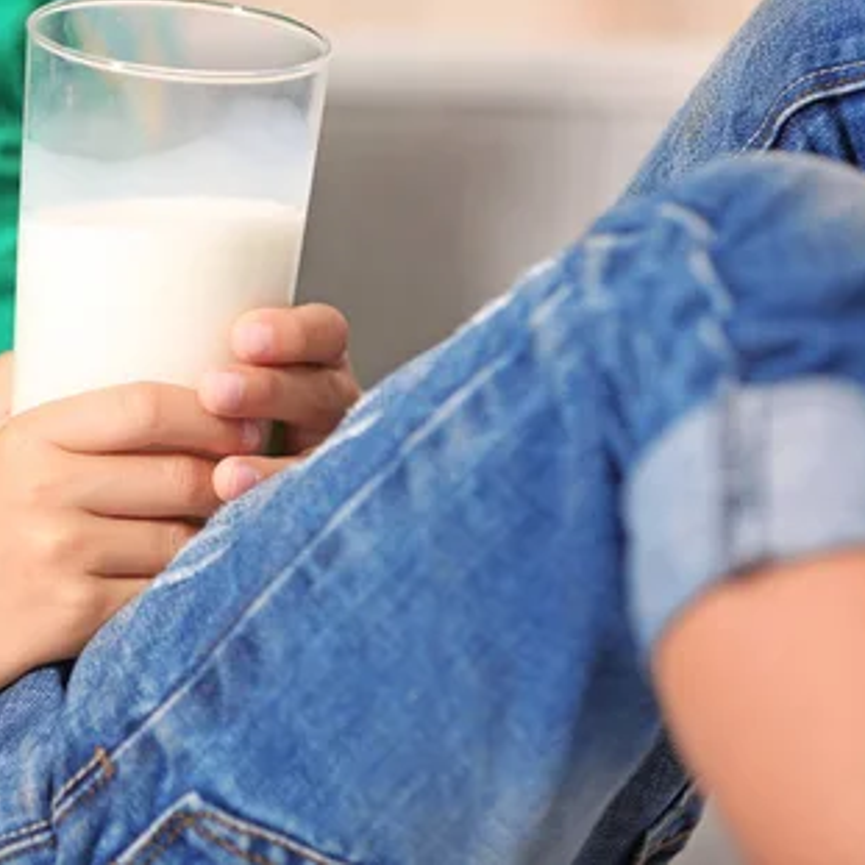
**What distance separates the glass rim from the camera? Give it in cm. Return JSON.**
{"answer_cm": 70.1}

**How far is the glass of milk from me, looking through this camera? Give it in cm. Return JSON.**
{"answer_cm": 71.9}

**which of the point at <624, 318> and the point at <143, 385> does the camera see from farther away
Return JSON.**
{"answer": "point at <143, 385>"}

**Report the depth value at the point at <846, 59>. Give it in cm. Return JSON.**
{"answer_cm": 75.3}

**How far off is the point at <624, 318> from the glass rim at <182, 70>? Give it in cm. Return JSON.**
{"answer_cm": 14.4}

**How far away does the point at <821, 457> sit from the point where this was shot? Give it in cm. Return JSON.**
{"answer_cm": 57.5}

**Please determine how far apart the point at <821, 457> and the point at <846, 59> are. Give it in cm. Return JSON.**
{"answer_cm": 20.8}

